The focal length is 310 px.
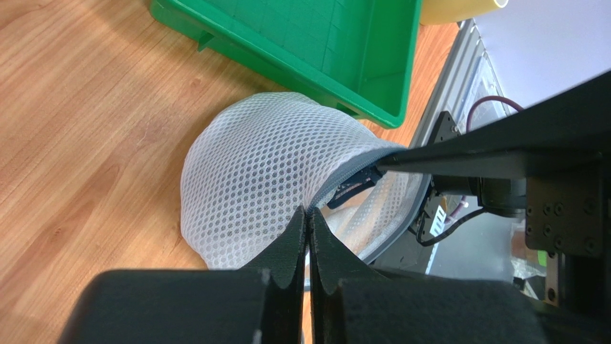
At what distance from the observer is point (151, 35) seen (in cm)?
21.7

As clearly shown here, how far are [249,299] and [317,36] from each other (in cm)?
32.4

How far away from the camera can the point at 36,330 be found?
0.593ft

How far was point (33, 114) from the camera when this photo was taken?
0.583 feet

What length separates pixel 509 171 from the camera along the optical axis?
5.69 inches

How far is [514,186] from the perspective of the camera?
0.344 metres

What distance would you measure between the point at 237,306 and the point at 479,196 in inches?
16.16

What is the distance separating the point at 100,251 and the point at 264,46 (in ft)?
0.565

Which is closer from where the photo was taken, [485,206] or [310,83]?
[310,83]

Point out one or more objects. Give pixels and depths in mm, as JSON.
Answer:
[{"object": "zipper", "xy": [344, 175], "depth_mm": 147}]

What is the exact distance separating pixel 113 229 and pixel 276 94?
148 mm

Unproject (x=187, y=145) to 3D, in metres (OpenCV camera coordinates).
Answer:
(-0.093, -0.022, 0.236)

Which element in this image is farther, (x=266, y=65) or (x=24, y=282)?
(x=266, y=65)

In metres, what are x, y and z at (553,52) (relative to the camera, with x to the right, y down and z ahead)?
(0.442, -0.223, 0.557)

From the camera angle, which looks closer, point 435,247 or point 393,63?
point 393,63

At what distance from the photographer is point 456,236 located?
0.524 meters

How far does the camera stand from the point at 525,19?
0.526m

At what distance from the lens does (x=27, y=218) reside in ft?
0.581
